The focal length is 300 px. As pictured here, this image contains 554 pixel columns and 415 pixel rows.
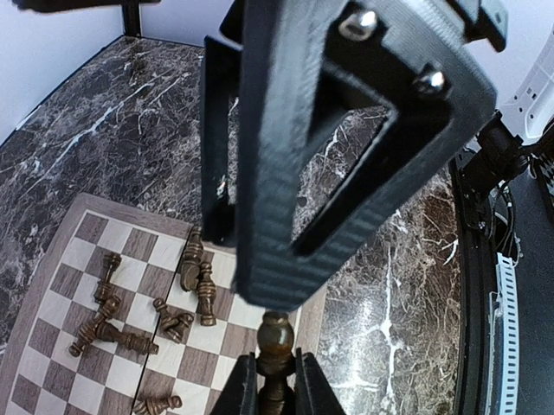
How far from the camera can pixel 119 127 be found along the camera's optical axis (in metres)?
0.380

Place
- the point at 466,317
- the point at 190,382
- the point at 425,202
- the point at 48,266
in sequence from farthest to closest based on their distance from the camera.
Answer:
the point at 425,202 → the point at 466,317 → the point at 48,266 → the point at 190,382

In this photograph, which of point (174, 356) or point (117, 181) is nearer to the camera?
point (174, 356)

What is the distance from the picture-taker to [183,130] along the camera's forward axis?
1.288 ft

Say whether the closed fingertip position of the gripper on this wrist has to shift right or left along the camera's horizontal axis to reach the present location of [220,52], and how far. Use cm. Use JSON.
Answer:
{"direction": "left", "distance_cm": 2.2}

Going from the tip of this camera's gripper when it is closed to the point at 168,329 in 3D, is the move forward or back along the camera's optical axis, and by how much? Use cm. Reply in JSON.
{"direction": "forward", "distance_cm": 13.0}

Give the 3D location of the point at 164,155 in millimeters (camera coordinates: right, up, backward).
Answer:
(-135, 70, -365)

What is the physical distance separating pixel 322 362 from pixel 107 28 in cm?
72.5

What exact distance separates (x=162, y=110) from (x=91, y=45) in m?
0.299

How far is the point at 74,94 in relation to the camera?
40.7 centimetres

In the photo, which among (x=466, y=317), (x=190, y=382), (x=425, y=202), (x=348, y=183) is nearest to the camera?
(x=348, y=183)

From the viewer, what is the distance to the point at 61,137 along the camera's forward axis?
1.167 ft

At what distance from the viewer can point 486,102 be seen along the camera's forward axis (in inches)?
2.18

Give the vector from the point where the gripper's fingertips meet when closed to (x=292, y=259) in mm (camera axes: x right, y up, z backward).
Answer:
(2, 43, 29)

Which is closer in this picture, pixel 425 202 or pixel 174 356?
pixel 174 356

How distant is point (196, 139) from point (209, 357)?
0.906 ft

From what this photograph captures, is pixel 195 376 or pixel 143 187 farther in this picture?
pixel 143 187

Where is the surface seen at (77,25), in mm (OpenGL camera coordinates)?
(-372, 356, -415)

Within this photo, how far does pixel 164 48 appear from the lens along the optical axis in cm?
51.0

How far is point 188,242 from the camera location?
273 mm

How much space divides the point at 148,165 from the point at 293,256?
1.105 ft

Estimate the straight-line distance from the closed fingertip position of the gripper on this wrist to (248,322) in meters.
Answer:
0.166

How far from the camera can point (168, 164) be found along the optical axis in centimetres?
35.8

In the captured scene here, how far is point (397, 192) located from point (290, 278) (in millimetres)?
31

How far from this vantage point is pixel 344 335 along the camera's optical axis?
28.0 cm

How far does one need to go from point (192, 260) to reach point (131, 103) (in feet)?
0.983

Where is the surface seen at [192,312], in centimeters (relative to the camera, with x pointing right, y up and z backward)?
(-6.8, -9.2, -24.6)
